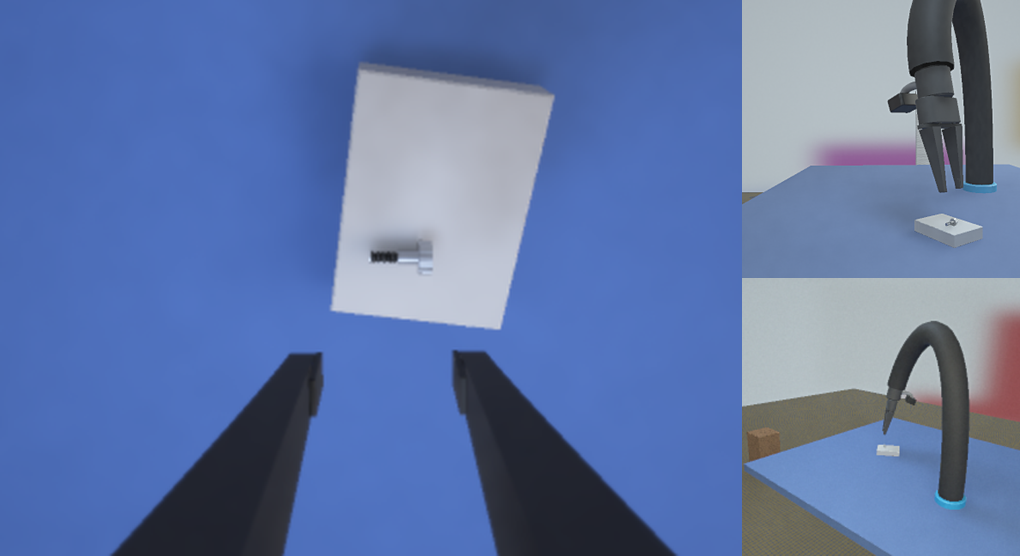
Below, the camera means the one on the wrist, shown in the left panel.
### What's the horizontal offset of the bolt at [408, 258] from the tool tip in this view?
Right: 0.008 meters

### What's the vertical misalignment between the gripper heading and the bolt at [408, 258], seen in the wrist cam?
Up: 0.017 meters

### How far does the hand have to reach forward to get level with the bolt at [408, 258]?
0.049 meters

